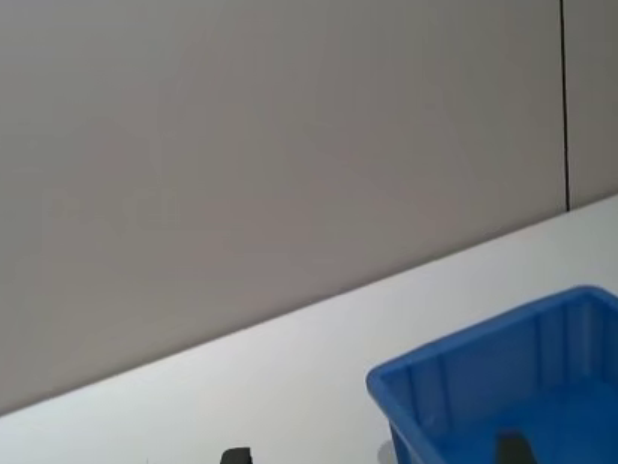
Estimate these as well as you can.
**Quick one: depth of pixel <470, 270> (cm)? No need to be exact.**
Approx. 58 centimetres

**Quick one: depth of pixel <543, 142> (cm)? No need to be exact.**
Approx. 61 centimetres

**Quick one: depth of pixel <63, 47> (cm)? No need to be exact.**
Approx. 45 centimetres

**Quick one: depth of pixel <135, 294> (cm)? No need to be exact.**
Approx. 51 centimetres

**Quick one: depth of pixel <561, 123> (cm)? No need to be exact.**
Approx. 61 centimetres

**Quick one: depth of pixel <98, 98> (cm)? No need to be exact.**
Approx. 46 centimetres

